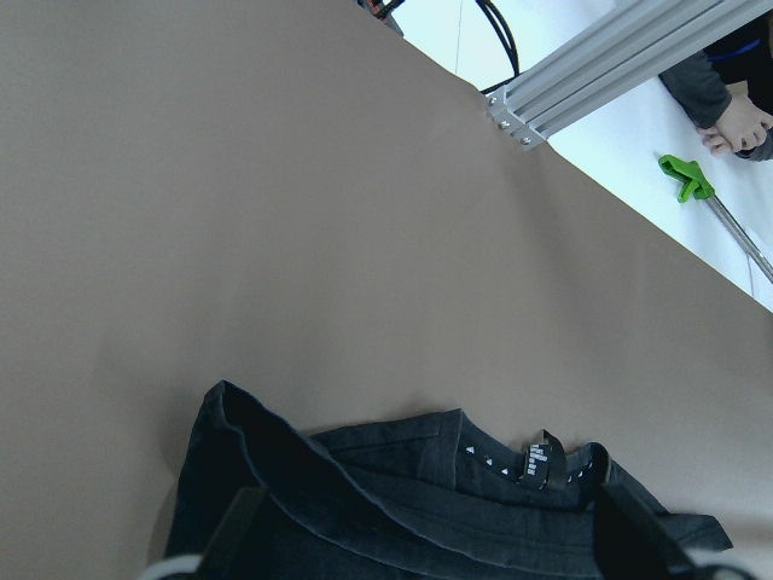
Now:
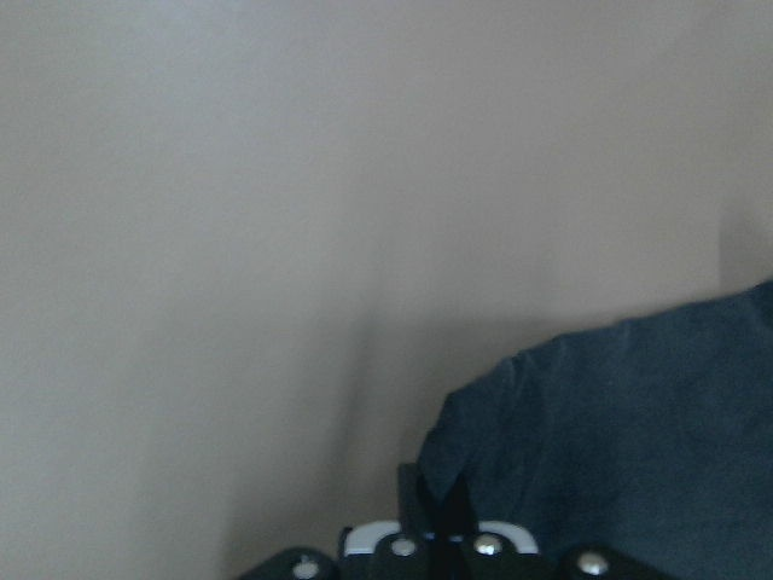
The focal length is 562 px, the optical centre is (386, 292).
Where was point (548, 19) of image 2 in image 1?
[290, 174]
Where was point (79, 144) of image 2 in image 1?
out of view
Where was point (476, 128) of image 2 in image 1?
[220, 264]
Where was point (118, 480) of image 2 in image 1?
out of view
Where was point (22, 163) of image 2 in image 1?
out of view
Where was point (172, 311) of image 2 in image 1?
out of view
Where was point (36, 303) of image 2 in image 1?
out of view
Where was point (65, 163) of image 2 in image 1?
out of view
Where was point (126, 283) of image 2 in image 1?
out of view
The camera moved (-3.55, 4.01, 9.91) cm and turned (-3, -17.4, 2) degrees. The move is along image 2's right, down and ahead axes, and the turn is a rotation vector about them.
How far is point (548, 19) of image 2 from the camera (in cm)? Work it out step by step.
Match in image 1: (290, 174)
Lens distortion: small
Without the rotation = (290, 174) rotated by (3, 17.4, -2) degrees = (457, 144)
Shift in y = 144 - 19 = 125 px
Pixels from centre = 144 - 292 = -148 px
Depth = (focal length * move down - pixels from centre * move ahead) / shift = (562 * 4.01 - (-148) * 9.91) / 125 = (2253.62 - (-1466.68)) / 125 = 3720.3 / 125 = 29.8 cm
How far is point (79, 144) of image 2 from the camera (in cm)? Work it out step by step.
Match in image 1: out of view, so can't triangulate
Estimated depth: about 18.4 cm
